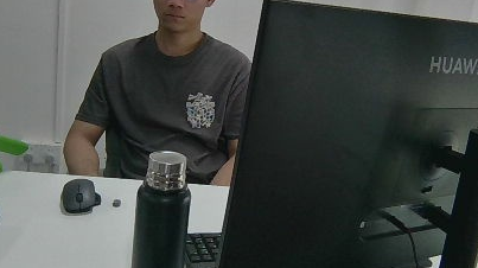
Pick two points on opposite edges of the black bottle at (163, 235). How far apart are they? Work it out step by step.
Physical span ≈ 6.4 cm
Opposite edges: (134, 233), (184, 238)
Span in the image = √((184 − 134)² + (238 − 233)²) = 50 px
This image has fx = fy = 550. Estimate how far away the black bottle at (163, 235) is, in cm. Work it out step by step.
Depth = focal length × physical span ÷ span in the image = 550 × 6.4 ÷ 50 = 70.4 cm
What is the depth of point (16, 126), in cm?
232.3
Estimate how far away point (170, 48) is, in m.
1.525
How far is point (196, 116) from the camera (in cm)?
152.1
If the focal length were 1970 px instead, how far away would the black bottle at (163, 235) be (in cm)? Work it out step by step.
Depth = focal length × physical span ÷ span in the image = 1970 × 6.4 ÷ 50 = 252.2 cm
